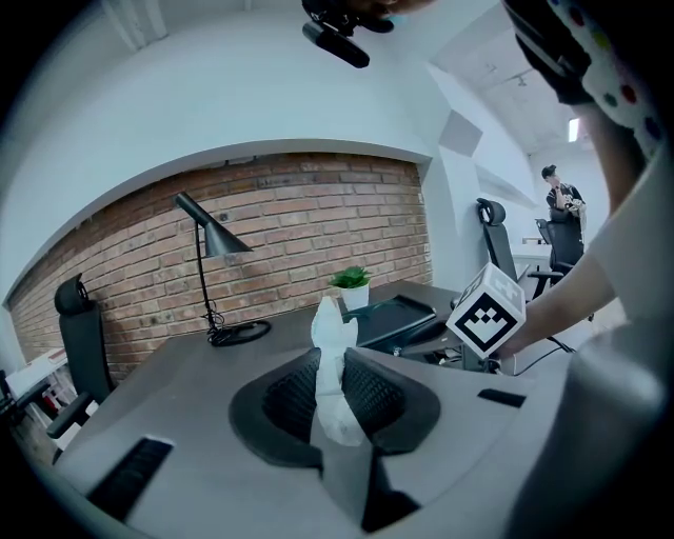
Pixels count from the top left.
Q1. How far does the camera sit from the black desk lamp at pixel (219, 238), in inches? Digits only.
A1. 16.6

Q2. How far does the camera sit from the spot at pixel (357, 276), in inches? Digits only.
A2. 22.2

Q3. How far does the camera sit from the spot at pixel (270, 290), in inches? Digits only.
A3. 25.3

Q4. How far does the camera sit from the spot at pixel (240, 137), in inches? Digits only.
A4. 16.6

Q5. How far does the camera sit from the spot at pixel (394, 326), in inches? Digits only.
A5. 12.0

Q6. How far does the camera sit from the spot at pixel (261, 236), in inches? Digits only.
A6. 24.2

